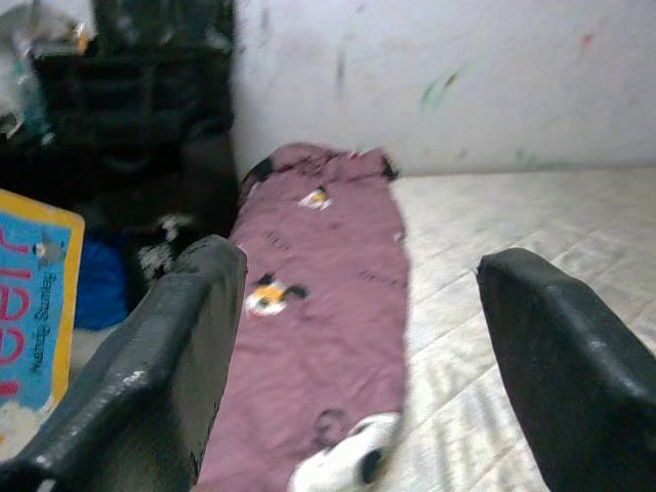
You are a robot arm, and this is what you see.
Query: The surface at (x=355, y=188) from the surface at (x=369, y=197), distance?
Result: 0.085 metres
Query: Where along the depth axis is the surface at (x=369, y=197), counting from the camera?
Result: 1.176 metres
Query: How far into the scene is the surface at (x=370, y=347), counting from the camera?
Result: 0.647 metres
Query: Need to know if the surface at (x=309, y=172) is further from the camera than the surface at (x=242, y=449). (yes/no)
Result: yes
Query: Would the surface at (x=355, y=188) be more than 3.1 metres from the camera in this shot? (yes/no)
Result: no
Query: How far away from the viewer does the surface at (x=164, y=281) sit?
Result: 0.072 metres
Query: Tell me the distance from the viewpoint to the surface at (x=249, y=380).
Result: 0.629 metres
